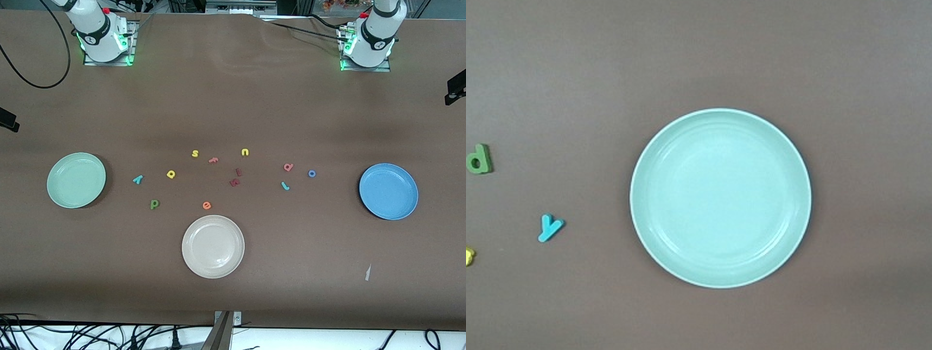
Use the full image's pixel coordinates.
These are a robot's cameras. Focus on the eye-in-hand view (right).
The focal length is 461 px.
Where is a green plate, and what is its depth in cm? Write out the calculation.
Pixel: (720, 198)
Endpoints: (656, 134), (784, 262)
Size in pixels = √((784 − 656)² + (262 − 134)²) = 181 px
Actual size ≈ 19.9 cm
Distance = focal length × actual size / size in pixels = 461 × 19.9 / 181 = 50.7 cm
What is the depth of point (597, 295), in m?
0.556
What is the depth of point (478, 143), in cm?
51.6
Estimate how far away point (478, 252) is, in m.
0.545
